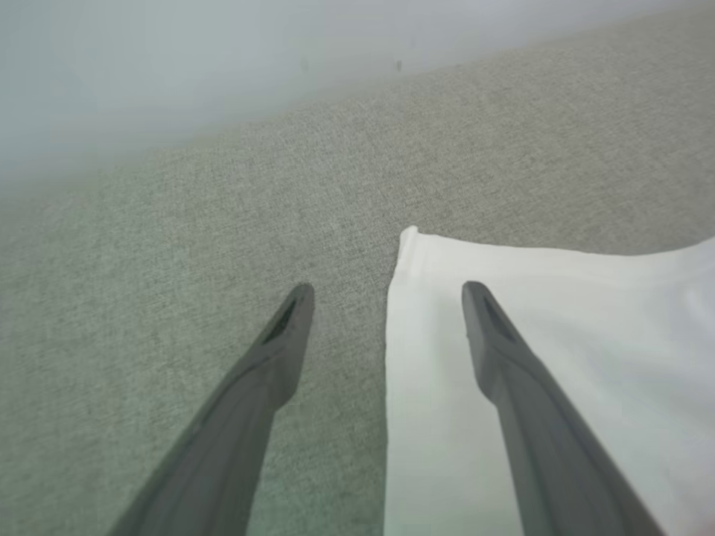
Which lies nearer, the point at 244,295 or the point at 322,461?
the point at 322,461

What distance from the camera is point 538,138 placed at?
6.65 inches

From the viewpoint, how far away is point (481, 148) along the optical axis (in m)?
0.167

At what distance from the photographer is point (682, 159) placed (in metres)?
0.158

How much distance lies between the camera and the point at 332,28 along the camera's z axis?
12.74 inches

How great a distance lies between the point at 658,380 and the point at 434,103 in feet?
0.514

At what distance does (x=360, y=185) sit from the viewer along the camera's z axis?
0.158 meters

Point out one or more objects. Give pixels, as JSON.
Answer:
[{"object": "white sleeve", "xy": [614, 319]}]

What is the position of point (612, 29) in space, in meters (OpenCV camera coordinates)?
(0.165, -0.155, 0.221)

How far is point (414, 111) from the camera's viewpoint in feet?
0.604

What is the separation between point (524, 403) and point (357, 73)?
37.1cm

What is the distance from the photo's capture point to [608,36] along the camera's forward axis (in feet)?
0.710

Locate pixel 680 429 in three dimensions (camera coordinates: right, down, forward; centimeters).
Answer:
(10.3, 5.2, 10.3)

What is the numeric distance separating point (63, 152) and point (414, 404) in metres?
0.365

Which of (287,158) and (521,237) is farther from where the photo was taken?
(287,158)

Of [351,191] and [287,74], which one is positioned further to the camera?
[287,74]

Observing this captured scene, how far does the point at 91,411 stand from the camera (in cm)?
11.8

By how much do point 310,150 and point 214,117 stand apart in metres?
0.222
